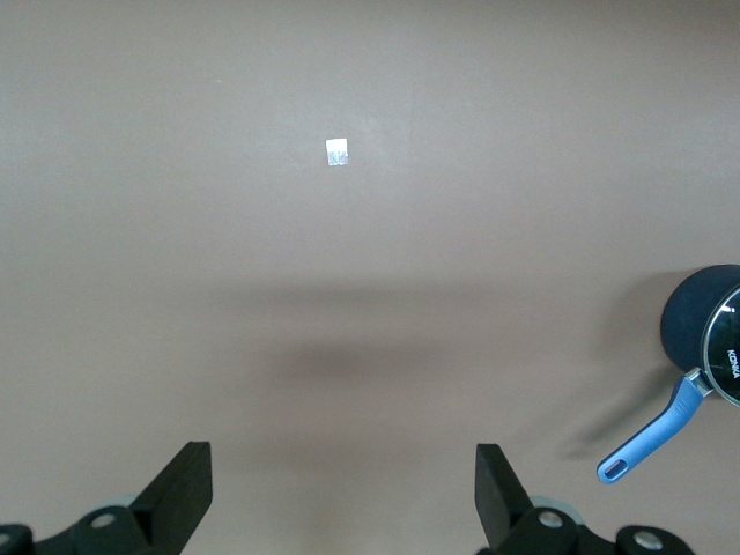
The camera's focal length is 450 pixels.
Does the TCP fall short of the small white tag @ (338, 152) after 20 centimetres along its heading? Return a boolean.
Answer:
true
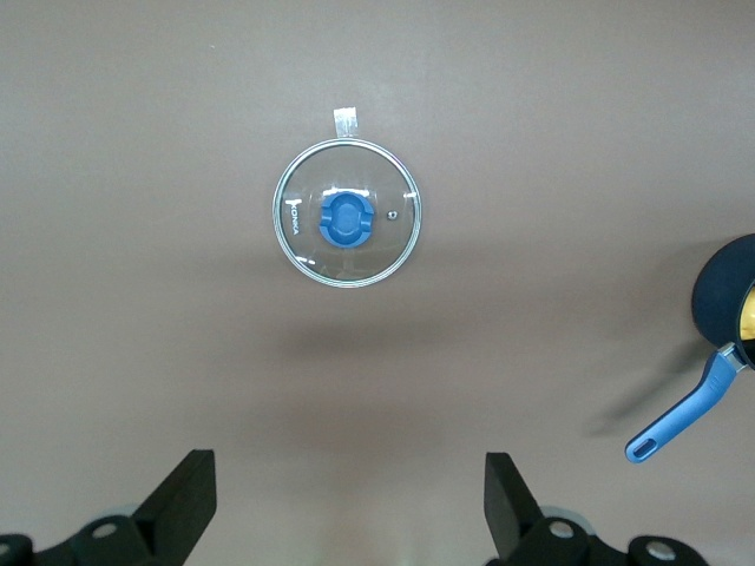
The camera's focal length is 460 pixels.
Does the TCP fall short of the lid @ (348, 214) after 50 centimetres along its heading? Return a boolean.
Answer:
false
